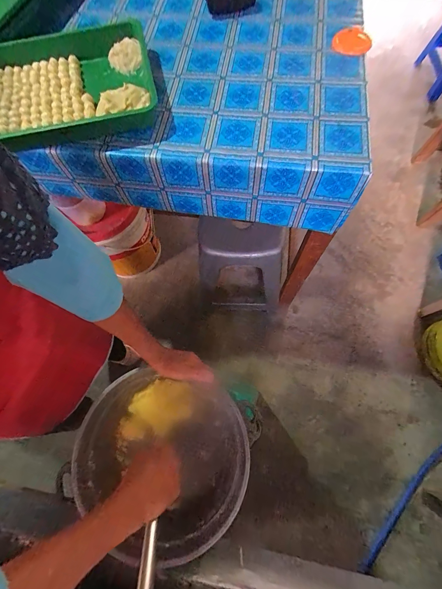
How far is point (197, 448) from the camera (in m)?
0.479
